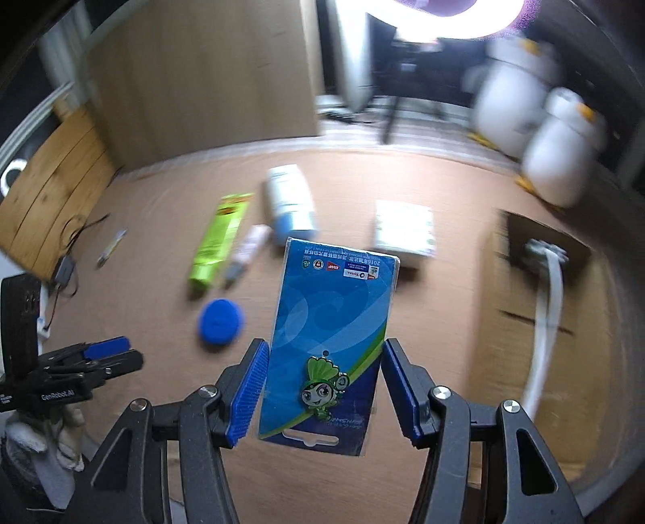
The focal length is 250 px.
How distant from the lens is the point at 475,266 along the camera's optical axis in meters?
0.25

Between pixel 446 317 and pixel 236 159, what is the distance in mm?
410

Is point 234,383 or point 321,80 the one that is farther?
point 321,80

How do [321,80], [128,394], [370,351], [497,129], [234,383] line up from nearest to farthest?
[234,383]
[370,351]
[128,394]
[497,129]
[321,80]

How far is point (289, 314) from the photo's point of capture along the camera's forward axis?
0.12 meters

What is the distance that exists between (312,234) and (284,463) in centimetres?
23.9

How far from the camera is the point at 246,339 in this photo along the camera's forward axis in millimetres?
241

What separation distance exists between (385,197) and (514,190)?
0.754 ft

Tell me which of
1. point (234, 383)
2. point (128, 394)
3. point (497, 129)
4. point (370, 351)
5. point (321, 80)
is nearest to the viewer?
point (234, 383)

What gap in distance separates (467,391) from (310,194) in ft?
0.97

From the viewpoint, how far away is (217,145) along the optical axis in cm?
42.4

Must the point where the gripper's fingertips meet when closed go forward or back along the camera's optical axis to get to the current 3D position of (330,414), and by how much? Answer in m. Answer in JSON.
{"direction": "back", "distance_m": 0.025}

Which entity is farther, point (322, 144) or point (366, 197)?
point (322, 144)

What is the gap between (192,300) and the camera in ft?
0.88

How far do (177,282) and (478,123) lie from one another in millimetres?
570

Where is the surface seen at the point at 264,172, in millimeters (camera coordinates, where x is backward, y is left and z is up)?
(-357, 93, 167)

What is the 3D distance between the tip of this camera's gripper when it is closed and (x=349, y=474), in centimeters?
14.5

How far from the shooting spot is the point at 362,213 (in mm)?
297

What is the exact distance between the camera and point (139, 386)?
0.23 m

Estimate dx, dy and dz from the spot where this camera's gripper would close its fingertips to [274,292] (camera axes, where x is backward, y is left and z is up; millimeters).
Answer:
(-133, 54, 23)

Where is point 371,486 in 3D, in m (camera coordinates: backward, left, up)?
(-0.163, -0.042, -0.185)

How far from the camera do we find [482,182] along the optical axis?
306mm

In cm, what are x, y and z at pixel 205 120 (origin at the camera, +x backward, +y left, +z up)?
(-37.7, 23.4, 31.3)

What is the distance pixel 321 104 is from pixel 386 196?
31.5 centimetres

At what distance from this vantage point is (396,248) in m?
0.23

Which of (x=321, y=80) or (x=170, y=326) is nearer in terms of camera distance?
(x=170, y=326)

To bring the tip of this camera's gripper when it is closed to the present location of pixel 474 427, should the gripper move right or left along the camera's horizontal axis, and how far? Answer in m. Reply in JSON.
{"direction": "right", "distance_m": 0.047}
